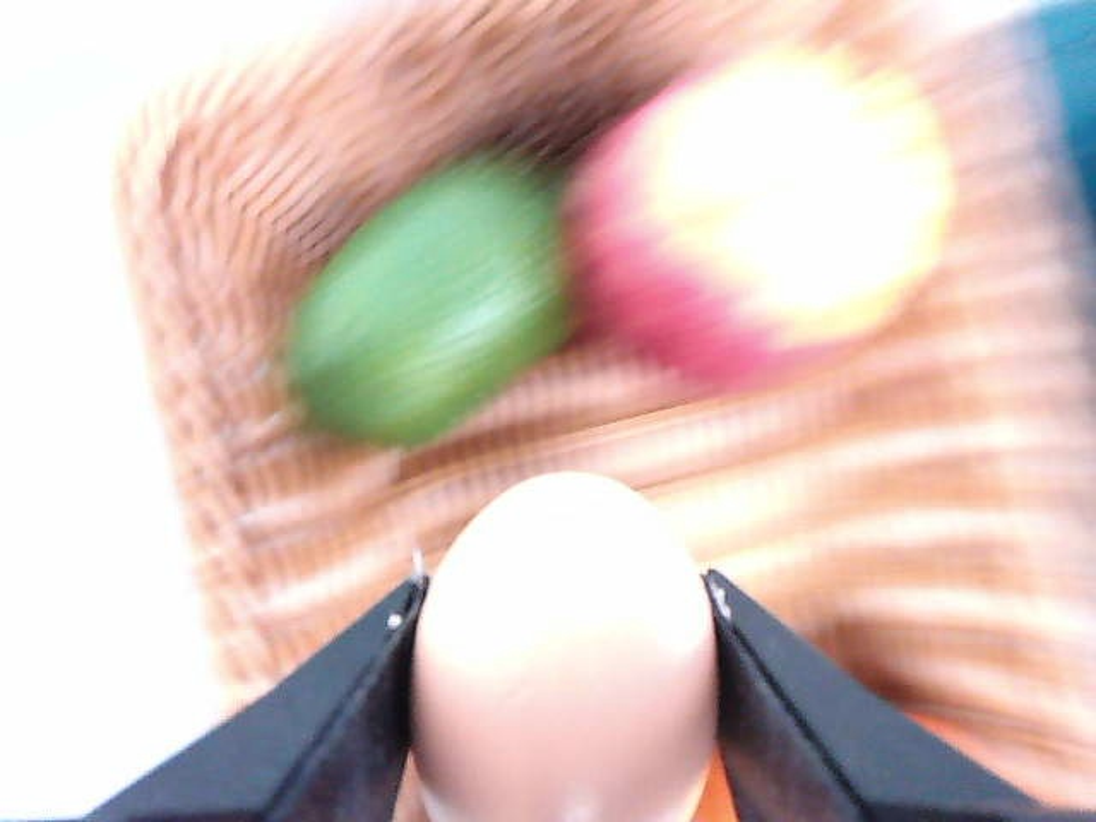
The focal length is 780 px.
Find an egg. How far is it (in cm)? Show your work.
Location: (565, 668)
Edges: (415, 647), (714, 647)
Span in the image = 714 - 415 = 299 px
Physical span: about 4.0 cm
Distance from the camera = focal length * physical span / span in the image = 780 * 4.0 / 299 = 10.4 cm
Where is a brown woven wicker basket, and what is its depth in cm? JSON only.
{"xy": [893, 497], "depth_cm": 20.0}
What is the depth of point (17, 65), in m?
0.248
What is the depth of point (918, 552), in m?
0.195
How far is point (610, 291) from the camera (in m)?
0.166
